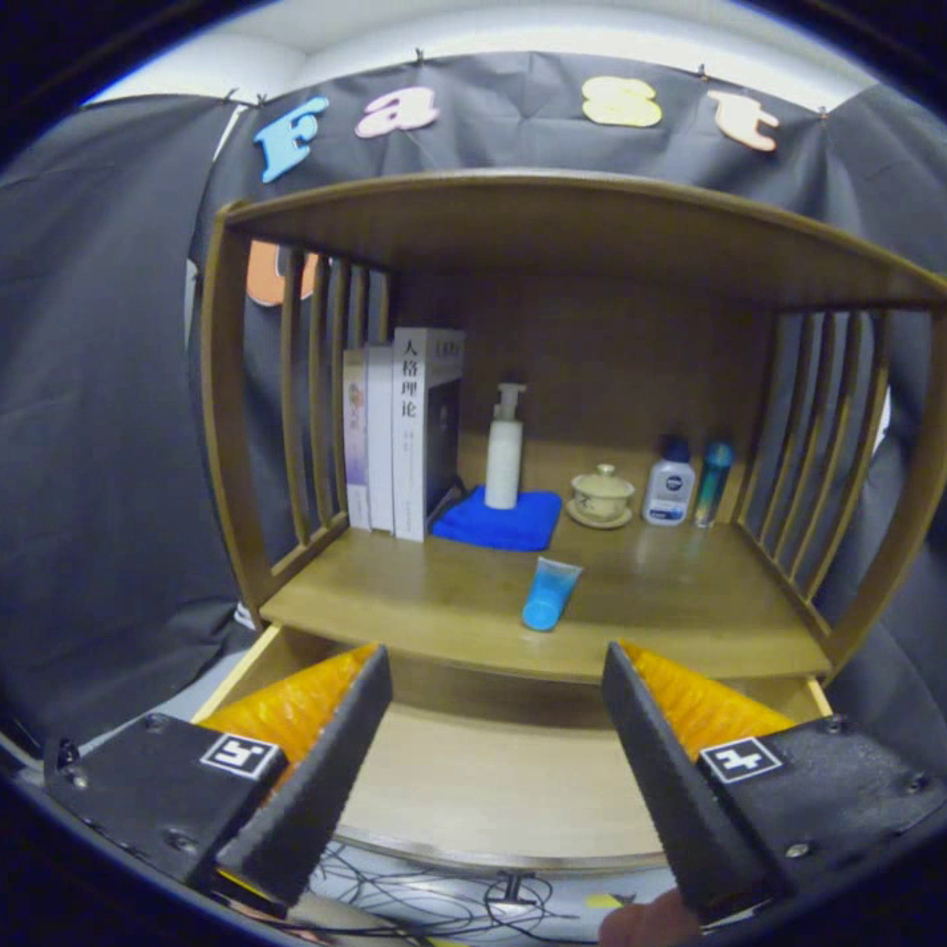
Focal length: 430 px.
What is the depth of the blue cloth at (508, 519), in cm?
52.5
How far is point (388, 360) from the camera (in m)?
0.41
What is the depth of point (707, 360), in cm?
49.7
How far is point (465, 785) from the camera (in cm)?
27.8
